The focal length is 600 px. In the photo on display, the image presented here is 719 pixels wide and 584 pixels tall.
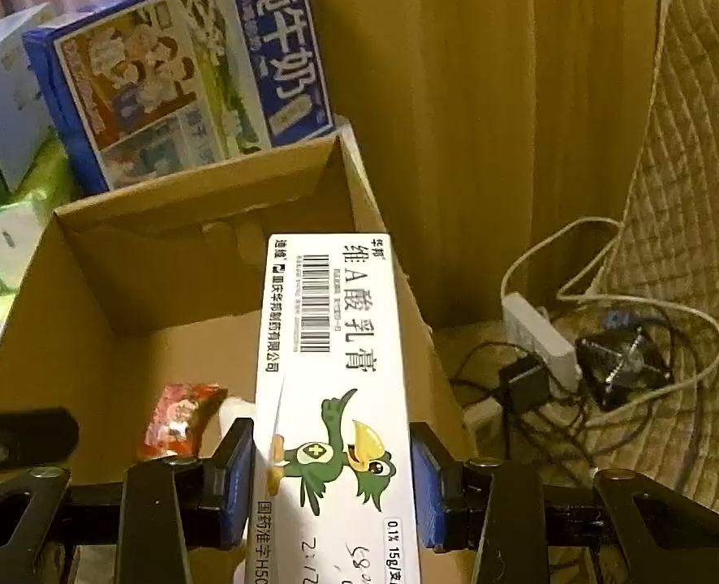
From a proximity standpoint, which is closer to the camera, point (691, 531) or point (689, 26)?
point (691, 531)

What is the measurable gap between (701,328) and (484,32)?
1.496 feet

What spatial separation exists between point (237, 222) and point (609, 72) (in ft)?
2.043

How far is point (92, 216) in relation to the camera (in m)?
0.398

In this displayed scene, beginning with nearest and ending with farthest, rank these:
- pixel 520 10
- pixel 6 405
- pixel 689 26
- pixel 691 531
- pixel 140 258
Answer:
pixel 691 531
pixel 6 405
pixel 140 258
pixel 689 26
pixel 520 10

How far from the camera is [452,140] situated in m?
0.796

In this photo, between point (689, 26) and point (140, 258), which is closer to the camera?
point (140, 258)

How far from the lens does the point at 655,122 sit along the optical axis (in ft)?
2.291

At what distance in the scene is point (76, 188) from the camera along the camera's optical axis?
22.66 inches

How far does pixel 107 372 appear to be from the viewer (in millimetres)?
427

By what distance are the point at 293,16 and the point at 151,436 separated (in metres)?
0.447

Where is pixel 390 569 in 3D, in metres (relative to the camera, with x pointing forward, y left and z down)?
(0.113, -0.007, 0.056)

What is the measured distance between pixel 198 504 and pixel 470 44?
730mm

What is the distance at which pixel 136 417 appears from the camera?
0.408 m

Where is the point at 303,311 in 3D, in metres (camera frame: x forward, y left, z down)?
(0.158, 0.014, 0.005)

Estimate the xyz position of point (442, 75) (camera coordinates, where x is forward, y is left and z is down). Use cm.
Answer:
(73.5, -10.7, -27.3)

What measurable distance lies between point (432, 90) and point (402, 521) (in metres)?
0.701

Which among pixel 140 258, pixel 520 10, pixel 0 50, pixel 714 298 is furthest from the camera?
pixel 520 10

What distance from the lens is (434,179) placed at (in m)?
0.827

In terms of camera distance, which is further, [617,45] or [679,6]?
[617,45]

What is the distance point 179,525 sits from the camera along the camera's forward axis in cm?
7.6

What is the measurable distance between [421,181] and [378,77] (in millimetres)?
165

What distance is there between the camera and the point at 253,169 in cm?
40.2
